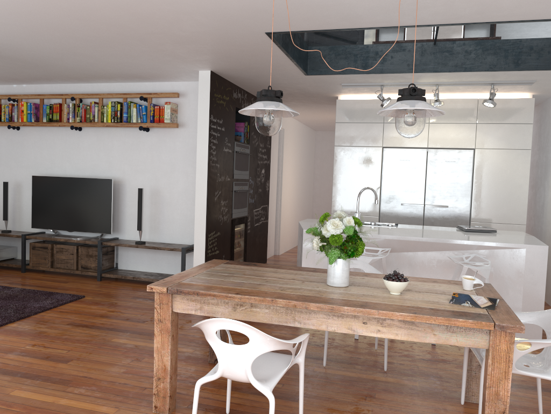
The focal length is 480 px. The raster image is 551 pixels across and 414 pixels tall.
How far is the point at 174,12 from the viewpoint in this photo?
3418 mm

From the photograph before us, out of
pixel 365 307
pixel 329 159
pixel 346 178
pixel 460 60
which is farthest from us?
pixel 329 159

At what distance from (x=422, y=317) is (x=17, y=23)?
3738 mm

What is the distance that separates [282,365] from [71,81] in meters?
5.18

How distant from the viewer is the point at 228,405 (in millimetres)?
2707

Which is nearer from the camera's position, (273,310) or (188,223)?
(273,310)

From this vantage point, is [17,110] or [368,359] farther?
[17,110]

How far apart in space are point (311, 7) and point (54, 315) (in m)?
3.52

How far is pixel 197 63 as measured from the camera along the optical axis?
195 inches

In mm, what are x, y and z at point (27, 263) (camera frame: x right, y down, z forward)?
(-3267, 747, 6278)

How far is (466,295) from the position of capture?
8.39ft

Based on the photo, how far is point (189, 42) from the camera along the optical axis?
4176 millimetres

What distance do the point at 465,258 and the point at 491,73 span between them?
201 cm

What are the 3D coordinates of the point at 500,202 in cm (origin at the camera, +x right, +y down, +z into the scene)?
(278, -5, 590)

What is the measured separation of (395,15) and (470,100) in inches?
121

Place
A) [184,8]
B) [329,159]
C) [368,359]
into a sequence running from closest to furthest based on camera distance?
1. [184,8]
2. [368,359]
3. [329,159]

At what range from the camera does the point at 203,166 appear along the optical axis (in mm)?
5308

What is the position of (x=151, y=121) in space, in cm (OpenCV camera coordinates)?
(-153, -105, 587)

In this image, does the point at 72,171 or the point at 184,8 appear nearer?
the point at 184,8

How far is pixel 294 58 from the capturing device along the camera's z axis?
15.2ft

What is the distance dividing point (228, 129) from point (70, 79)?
84.7 inches

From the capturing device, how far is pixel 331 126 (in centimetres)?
1006

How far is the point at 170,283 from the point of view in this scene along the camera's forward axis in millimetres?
2713
